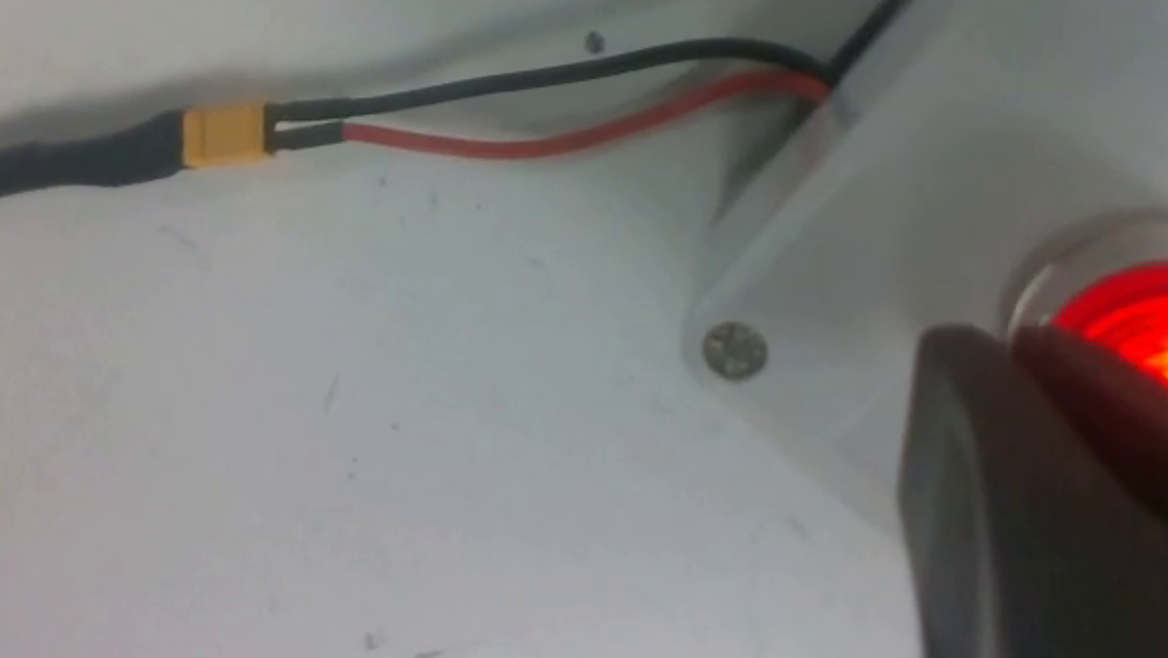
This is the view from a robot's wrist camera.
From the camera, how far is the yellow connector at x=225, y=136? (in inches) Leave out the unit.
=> 9
